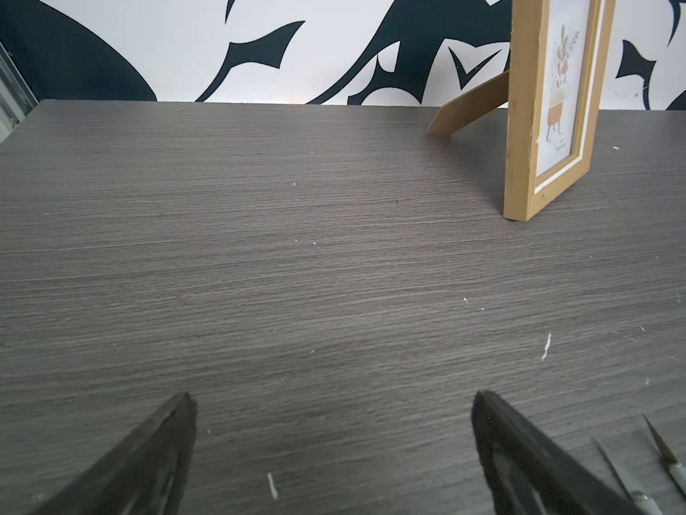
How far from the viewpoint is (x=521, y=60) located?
0.721 ft

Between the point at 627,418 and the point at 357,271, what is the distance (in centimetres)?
17.2

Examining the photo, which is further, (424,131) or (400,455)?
(424,131)

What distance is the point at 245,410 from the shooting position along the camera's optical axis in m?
0.144

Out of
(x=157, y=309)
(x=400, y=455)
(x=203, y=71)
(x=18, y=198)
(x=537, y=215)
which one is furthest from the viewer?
(x=203, y=71)

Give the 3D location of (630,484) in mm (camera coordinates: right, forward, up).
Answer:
(142, 153, -106)

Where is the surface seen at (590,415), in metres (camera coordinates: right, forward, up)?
(0.139, 0.172, -0.083)

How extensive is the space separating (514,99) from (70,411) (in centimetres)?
33.9

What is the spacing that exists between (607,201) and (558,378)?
0.754 feet

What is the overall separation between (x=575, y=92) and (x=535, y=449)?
0.334 metres

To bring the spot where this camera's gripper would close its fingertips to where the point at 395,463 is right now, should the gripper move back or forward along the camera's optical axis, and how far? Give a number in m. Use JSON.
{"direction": "forward", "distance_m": 0.045}

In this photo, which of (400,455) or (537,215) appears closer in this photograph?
(400,455)

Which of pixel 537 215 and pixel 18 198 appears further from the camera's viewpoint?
pixel 537 215

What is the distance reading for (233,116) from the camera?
33.9 centimetres

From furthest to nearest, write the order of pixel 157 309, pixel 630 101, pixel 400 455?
pixel 630 101, pixel 157 309, pixel 400 455

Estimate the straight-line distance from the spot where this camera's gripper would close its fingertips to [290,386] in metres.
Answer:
0.065

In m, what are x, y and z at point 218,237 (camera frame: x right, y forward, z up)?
(-0.094, 0.212, 0.014)

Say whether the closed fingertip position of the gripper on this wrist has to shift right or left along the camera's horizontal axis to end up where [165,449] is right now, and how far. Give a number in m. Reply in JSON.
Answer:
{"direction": "left", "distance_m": 0.045}

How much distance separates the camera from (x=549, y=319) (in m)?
0.207

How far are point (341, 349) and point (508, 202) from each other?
7.80 inches

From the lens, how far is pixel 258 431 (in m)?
0.140

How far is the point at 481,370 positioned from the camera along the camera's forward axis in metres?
0.178

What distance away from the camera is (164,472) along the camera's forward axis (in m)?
0.081

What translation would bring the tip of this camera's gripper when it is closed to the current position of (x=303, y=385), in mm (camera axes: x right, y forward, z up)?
(-17, 59, -17)

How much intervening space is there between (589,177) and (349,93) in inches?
12.38

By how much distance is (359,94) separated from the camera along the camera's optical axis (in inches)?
16.48

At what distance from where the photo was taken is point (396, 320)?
189 millimetres
